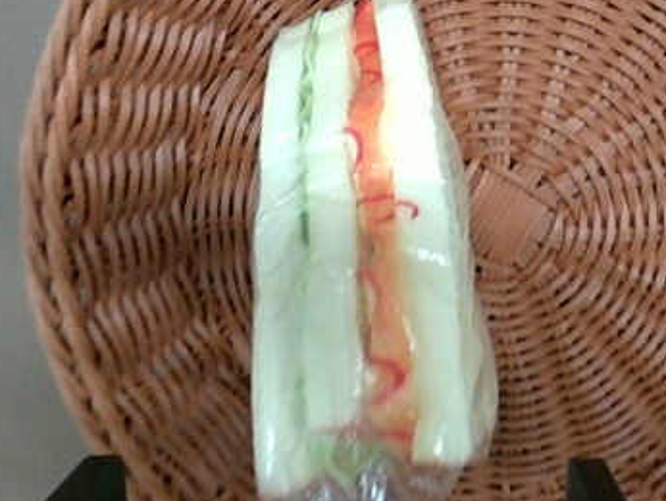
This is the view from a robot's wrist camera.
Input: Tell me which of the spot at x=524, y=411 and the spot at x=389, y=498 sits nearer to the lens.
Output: the spot at x=389, y=498
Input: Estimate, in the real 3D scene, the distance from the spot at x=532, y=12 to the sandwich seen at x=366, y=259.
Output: 4.8 inches
